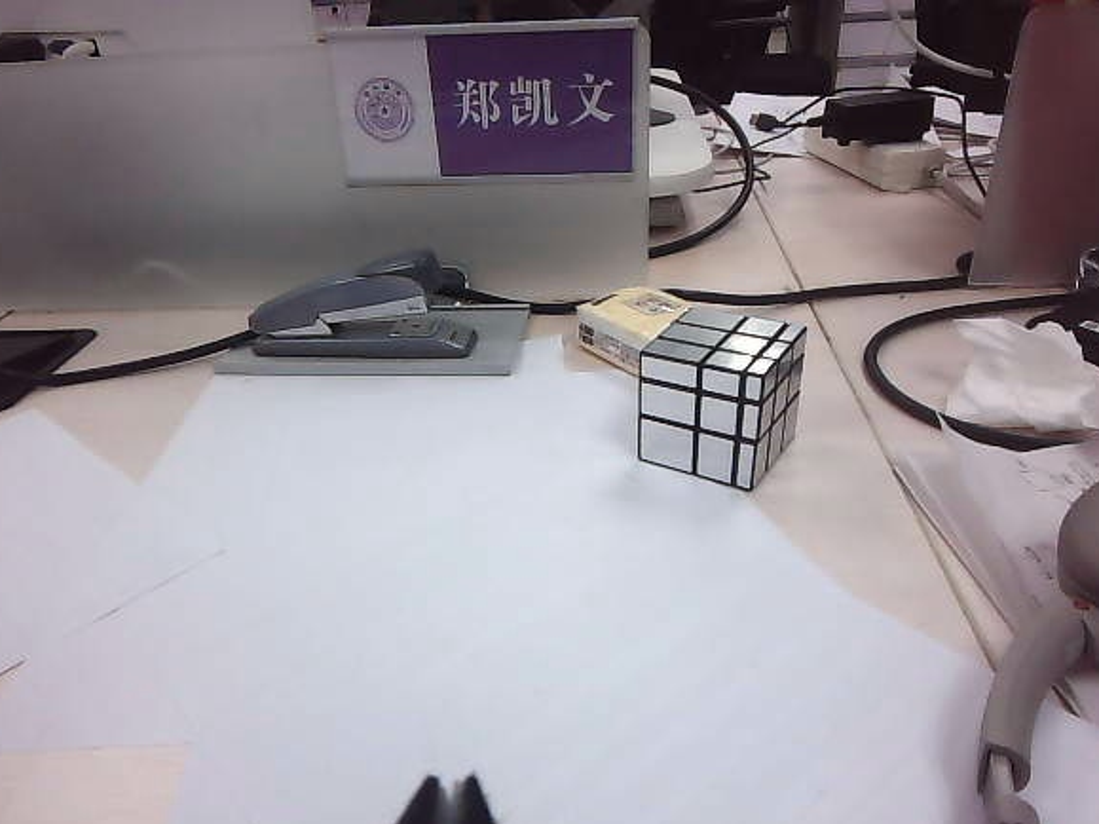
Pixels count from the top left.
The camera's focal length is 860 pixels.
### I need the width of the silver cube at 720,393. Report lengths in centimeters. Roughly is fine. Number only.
8

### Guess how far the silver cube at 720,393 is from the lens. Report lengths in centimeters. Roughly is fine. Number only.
37

